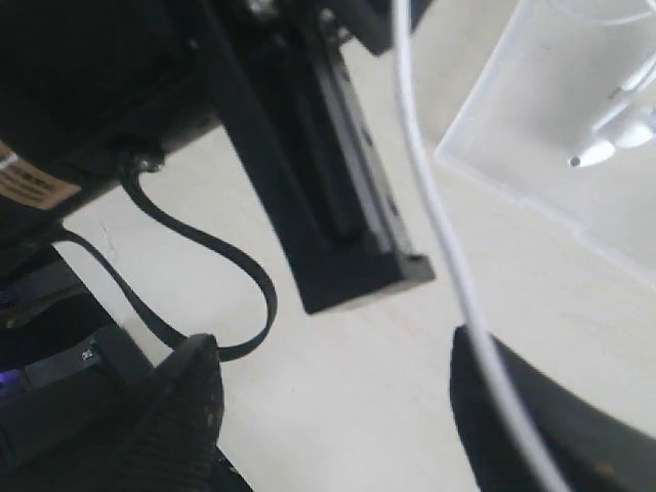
**Find the distance between pixel 158,453 and the camera.
(A) 2 in
(B) 3 in
(C) 5 in
(D) 7 in**
B

**Compute the norm of the vector from the pale slab at 533,114 to pixel 638,372.
(A) 1 in
(B) 9 in
(C) 4 in
(D) 2 in**
C

**Taking 20 in as the threshold, is the pale slab at 533,114 beyond it from the camera?
(A) No
(B) Yes**
A

**Which would the camera see as farther away: pixel 161,412 or pixel 252,244?
(A) pixel 252,244
(B) pixel 161,412**
A

**Find the distance between pixel 123,457 and the camera.
(A) 3 in
(B) 2 in**
A

**How do pixel 104,265 and pixel 409,85 compare, which is closer to the camera?
(A) pixel 104,265
(B) pixel 409,85**
B

**Could you estimate how far pixel 638,372 is from the camera?
(A) 8 in
(B) 14 in**
A

